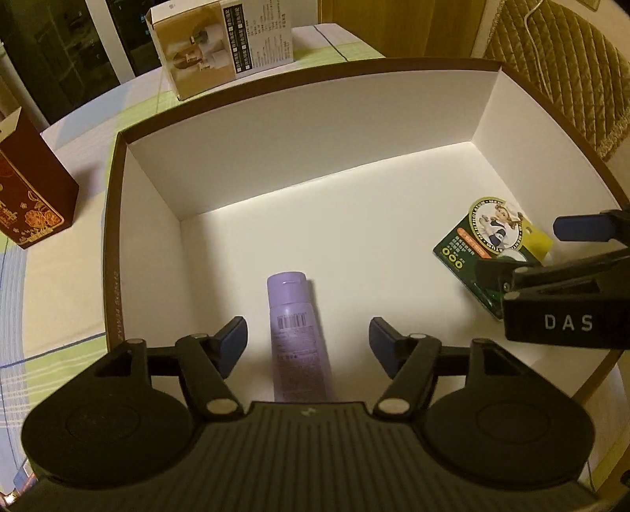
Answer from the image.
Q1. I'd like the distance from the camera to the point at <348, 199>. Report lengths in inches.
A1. approx. 10.3in

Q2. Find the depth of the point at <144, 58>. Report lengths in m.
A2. approx. 1.300m

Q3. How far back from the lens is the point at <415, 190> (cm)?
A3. approx. 26.6cm

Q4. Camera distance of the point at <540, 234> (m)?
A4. approx. 0.226m

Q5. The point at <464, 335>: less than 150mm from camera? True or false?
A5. false

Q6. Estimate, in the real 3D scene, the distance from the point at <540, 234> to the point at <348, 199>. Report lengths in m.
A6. approx. 0.201m

